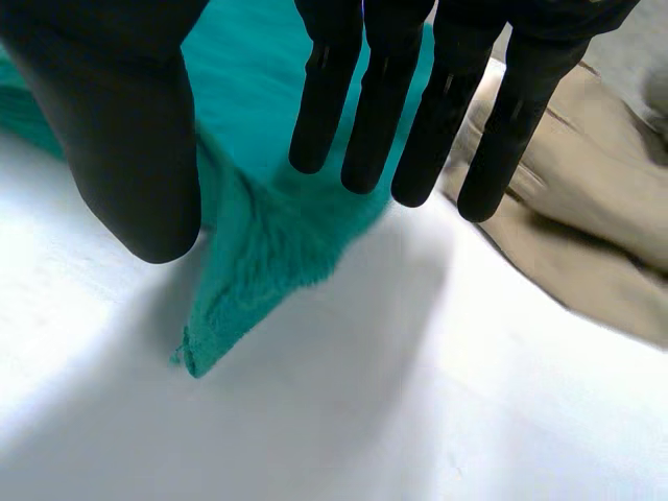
The camera sees point (421, 262) at a depth of 187 mm.
Of point (78, 282) and point (601, 237), the lower depth value goes to point (78, 282).
Comparing point (650, 144) and point (463, 145), the smaller distance from the camera belongs to point (463, 145).
The z-distance from the camera to point (639, 268) is 209 mm.
